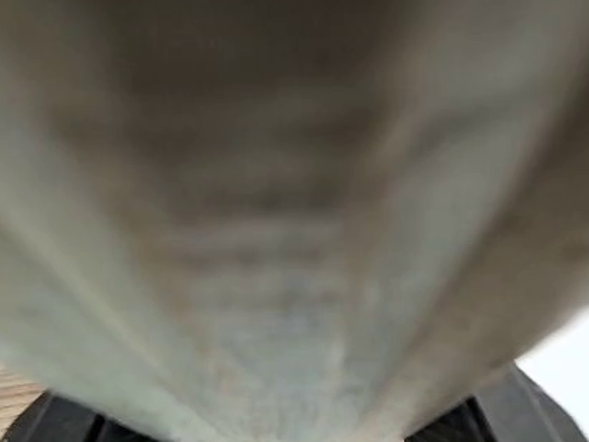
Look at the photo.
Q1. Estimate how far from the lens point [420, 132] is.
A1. 37 mm.

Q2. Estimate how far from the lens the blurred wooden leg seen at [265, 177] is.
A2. 38 mm.

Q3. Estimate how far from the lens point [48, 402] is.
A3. 60 mm.

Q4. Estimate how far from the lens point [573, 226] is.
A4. 43 mm.

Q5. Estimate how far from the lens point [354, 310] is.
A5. 47 mm.

